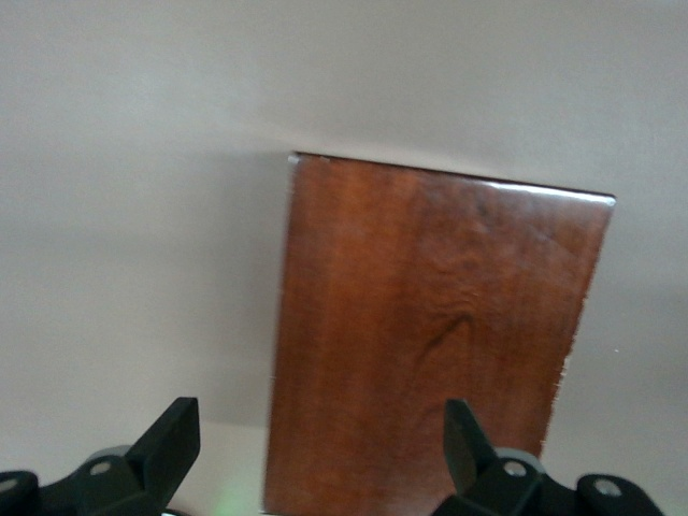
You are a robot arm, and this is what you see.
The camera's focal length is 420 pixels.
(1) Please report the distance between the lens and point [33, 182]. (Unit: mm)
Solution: Roughly 535 mm.
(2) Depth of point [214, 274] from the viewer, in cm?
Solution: Around 56.8 cm.
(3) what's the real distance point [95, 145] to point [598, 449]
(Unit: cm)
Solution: roughly 84.3 cm
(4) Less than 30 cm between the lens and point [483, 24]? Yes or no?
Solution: no
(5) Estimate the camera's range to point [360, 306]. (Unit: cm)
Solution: Roughly 35.1 cm from the viewpoint.
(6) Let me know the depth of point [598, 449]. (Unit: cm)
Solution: The camera is 64.1 cm from point [598, 449].
